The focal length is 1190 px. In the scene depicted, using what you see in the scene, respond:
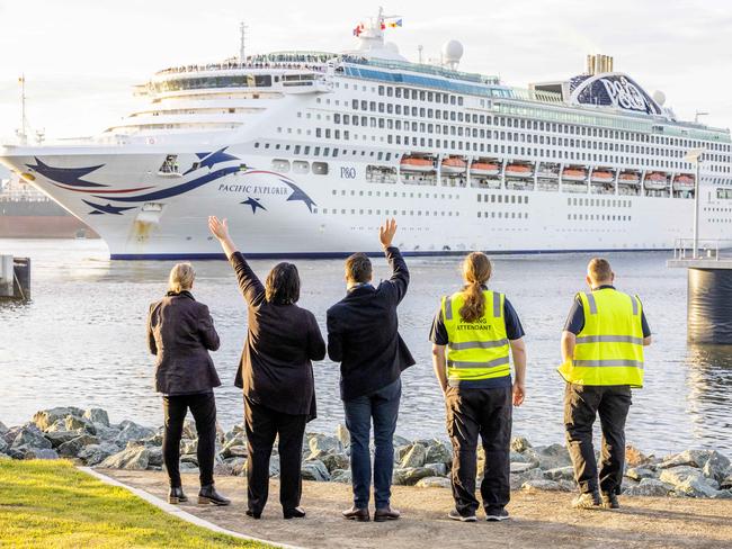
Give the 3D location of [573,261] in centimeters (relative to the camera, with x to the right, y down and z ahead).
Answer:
(1256, -78, 7181)

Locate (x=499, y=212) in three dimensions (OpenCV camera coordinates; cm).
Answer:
(833, -390, 7412)

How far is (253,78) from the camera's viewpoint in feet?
202

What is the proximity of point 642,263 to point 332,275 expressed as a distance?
86.5ft

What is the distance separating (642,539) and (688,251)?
243 ft

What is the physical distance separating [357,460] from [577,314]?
6.11 feet

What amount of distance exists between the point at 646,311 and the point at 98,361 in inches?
734

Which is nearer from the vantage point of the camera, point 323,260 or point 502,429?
point 502,429

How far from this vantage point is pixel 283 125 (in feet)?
201

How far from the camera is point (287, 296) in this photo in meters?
7.79

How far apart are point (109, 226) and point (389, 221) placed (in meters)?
52.0

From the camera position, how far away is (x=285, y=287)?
775 cm

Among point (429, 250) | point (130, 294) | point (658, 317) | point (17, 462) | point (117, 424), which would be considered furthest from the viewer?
point (429, 250)

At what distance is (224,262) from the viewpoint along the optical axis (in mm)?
63094

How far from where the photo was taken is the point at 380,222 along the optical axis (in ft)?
214

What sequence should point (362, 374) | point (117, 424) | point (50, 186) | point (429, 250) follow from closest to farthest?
point (362, 374), point (117, 424), point (50, 186), point (429, 250)

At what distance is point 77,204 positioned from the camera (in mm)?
57031

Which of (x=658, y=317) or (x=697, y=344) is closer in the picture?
(x=697, y=344)

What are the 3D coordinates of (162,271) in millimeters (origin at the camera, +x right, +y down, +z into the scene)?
(-9129, -126, 53344)

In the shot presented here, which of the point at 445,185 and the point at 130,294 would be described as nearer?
the point at 130,294

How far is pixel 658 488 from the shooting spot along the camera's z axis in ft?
30.5

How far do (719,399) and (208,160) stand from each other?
134 ft

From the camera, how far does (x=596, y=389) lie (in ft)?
27.7
